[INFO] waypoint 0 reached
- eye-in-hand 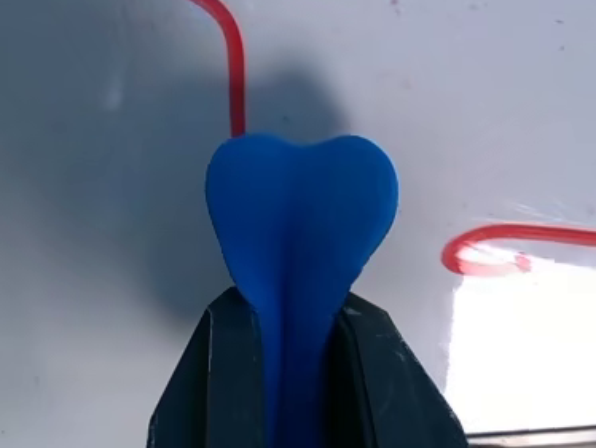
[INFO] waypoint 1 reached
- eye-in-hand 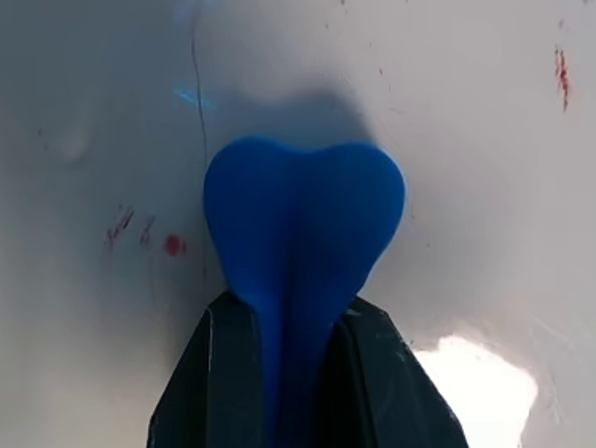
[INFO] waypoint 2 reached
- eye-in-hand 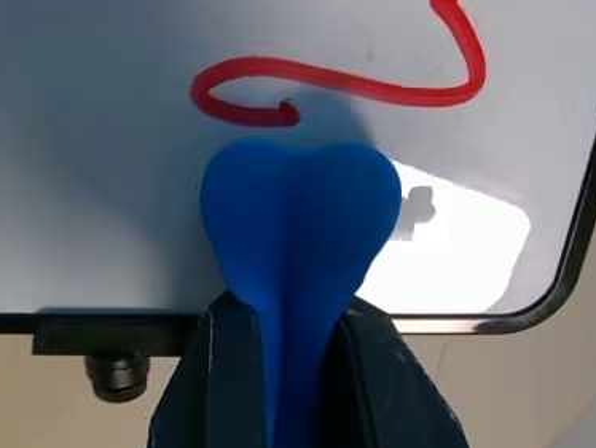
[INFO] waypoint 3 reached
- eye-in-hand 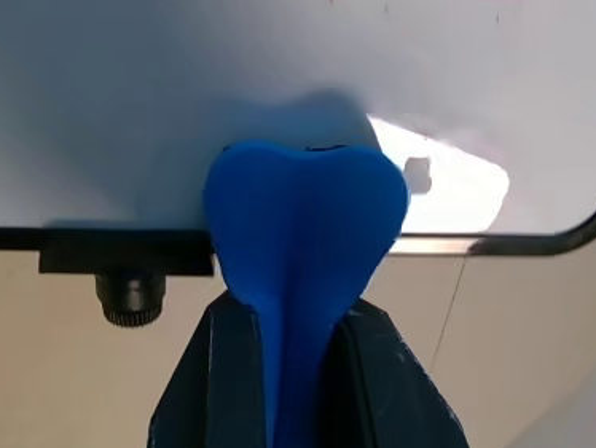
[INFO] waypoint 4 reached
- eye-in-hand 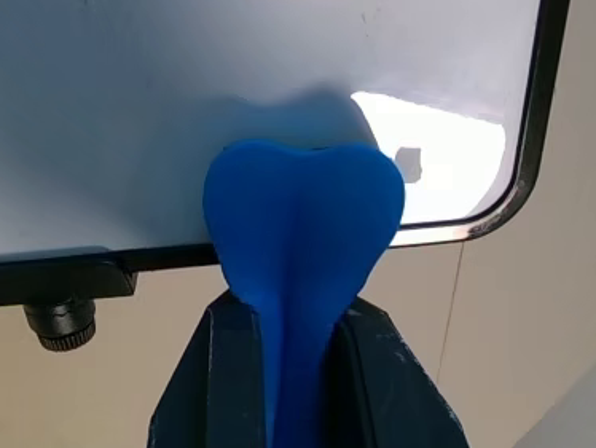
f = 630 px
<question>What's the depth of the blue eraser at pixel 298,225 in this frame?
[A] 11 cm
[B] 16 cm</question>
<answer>[A] 11 cm</answer>
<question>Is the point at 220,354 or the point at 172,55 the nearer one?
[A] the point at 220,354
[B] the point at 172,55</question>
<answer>[A] the point at 220,354</answer>
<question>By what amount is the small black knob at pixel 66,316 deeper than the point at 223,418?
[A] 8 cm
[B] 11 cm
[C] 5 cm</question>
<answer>[C] 5 cm</answer>
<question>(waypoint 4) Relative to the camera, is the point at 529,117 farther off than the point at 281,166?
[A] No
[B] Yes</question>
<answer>[B] Yes</answer>
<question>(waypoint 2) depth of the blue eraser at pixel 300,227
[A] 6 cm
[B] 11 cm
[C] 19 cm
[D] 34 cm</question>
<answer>[B] 11 cm</answer>
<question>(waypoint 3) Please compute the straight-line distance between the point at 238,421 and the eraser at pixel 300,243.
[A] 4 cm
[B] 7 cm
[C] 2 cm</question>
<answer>[A] 4 cm</answer>
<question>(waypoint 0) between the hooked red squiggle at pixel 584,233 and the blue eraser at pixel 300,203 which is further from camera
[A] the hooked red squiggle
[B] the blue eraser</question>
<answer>[A] the hooked red squiggle</answer>
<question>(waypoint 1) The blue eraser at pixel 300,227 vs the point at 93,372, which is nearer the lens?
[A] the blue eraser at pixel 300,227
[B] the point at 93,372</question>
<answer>[A] the blue eraser at pixel 300,227</answer>
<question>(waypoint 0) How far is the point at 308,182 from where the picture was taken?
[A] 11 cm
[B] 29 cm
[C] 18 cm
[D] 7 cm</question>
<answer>[A] 11 cm</answer>
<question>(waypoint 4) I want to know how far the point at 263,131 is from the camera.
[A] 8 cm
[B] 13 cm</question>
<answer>[B] 13 cm</answer>
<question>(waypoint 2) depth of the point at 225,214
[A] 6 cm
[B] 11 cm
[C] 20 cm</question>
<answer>[B] 11 cm</answer>
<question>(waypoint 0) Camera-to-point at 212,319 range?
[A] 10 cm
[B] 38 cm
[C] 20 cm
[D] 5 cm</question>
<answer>[A] 10 cm</answer>
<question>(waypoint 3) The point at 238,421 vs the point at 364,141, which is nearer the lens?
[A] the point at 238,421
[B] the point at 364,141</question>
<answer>[A] the point at 238,421</answer>
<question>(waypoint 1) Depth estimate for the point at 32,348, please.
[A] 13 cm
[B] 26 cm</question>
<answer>[A] 13 cm</answer>
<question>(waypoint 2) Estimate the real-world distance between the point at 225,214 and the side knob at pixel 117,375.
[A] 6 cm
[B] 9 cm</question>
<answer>[A] 6 cm</answer>
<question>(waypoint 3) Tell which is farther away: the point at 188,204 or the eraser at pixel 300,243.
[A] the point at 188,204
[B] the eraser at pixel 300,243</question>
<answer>[A] the point at 188,204</answer>
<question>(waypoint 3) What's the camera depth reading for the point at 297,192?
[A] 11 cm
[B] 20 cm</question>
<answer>[A] 11 cm</answer>
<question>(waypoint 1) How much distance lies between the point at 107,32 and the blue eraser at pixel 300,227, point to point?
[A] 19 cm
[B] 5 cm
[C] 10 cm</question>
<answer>[B] 5 cm</answer>
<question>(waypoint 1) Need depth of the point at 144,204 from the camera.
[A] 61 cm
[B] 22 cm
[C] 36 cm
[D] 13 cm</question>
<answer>[D] 13 cm</answer>
